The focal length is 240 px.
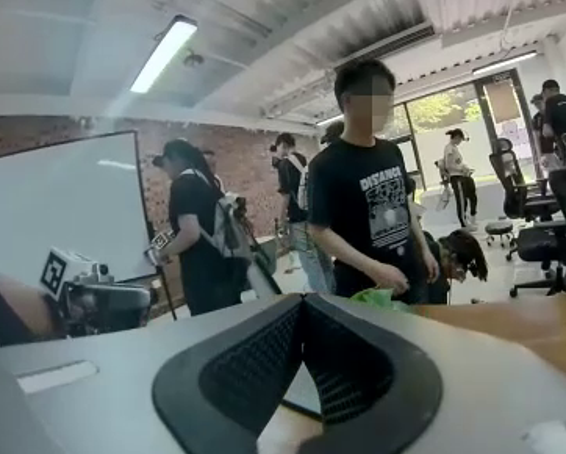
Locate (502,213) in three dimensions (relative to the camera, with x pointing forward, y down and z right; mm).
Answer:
(2837, -63, 3418)

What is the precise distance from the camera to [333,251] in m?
0.76

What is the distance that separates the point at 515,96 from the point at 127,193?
6.10 m

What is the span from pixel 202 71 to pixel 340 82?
2.71m

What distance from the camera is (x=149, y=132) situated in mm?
2737

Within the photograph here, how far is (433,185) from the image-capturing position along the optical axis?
4444 mm

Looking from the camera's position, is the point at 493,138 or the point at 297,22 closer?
the point at 297,22

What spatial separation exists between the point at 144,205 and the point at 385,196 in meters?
1.30

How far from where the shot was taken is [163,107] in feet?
9.40

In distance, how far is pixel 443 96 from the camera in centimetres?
381.5

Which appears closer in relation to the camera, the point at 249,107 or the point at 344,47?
the point at 344,47

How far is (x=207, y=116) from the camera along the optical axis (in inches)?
134.15

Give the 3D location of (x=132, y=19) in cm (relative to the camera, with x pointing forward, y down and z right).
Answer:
(139.5, -170.8, -138.0)

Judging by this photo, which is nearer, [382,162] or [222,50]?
[382,162]

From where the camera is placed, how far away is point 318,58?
2690 millimetres

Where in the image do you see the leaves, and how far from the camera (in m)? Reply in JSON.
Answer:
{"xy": [377, 296], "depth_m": 0.446}

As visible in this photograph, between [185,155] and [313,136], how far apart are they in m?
4.45

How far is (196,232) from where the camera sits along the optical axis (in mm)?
1210
